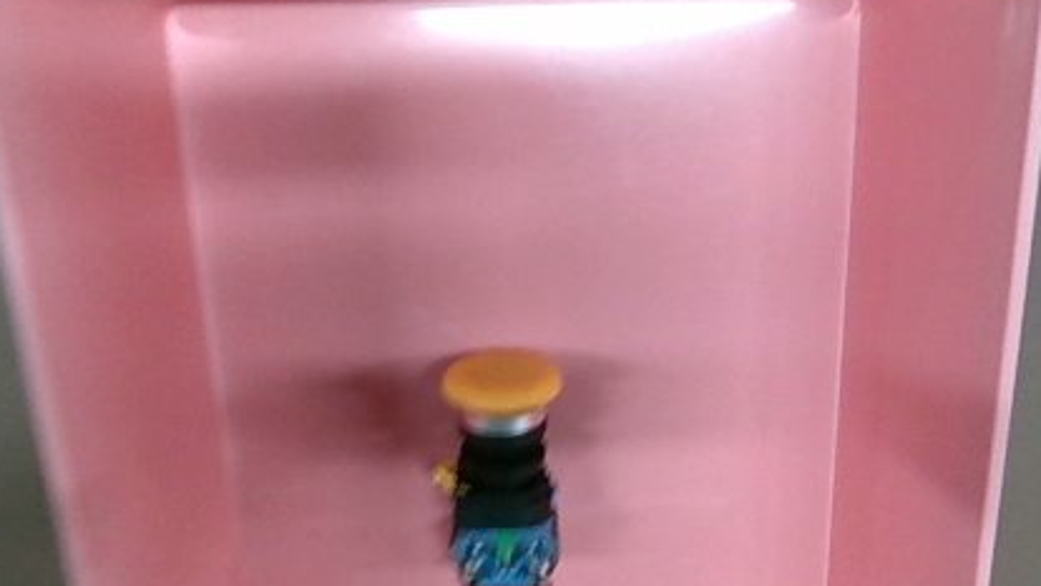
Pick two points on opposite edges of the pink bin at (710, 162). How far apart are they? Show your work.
Physical size ≈ 25.3 cm
Edge pixels: (40, 438), (1006, 417)
Apparent size = sqrt((1006 - 40)^2 + (438 - 417)^2) = 966 px
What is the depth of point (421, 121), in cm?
31.4
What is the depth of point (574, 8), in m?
0.306
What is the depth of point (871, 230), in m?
0.321
